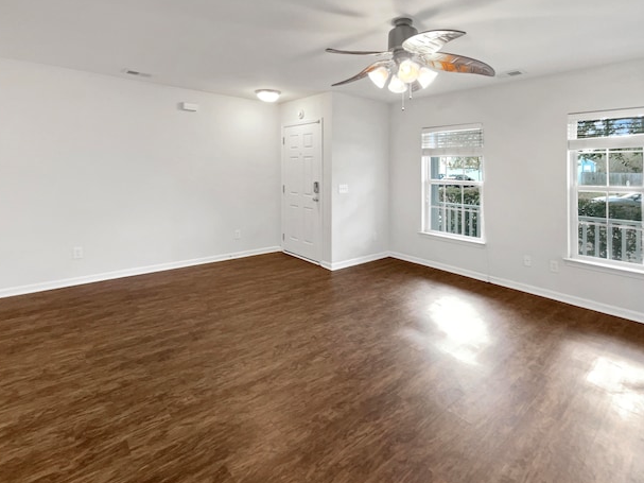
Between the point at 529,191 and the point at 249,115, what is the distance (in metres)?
4.00

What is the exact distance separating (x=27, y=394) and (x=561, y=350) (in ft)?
12.2

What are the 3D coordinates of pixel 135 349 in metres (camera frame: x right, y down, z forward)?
(-1.45, 0.84, 2.89)

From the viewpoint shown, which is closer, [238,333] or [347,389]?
[347,389]

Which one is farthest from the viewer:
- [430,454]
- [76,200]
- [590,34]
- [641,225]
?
[76,200]

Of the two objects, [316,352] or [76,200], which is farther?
[76,200]

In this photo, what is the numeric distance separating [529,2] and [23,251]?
5.16 meters

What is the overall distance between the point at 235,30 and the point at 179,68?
1390 millimetres

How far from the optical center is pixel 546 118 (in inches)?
156

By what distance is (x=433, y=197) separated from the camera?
540 cm

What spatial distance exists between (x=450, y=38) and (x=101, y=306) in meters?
3.88

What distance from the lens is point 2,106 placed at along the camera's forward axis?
3.82 meters

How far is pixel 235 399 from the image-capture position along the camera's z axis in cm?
226

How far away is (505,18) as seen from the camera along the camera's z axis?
260 centimetres

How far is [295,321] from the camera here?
3426 millimetres

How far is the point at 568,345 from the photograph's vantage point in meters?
2.96

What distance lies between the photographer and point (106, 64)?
12.7 ft

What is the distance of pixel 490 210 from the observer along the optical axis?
15.1 ft

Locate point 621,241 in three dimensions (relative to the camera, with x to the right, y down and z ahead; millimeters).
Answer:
(2984, 0, 3683)

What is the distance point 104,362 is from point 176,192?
9.48 ft

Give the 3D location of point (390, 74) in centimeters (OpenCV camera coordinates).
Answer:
(56, -135, 301)

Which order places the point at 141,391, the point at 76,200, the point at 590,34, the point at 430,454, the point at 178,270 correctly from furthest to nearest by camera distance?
the point at 178,270 → the point at 76,200 → the point at 590,34 → the point at 141,391 → the point at 430,454
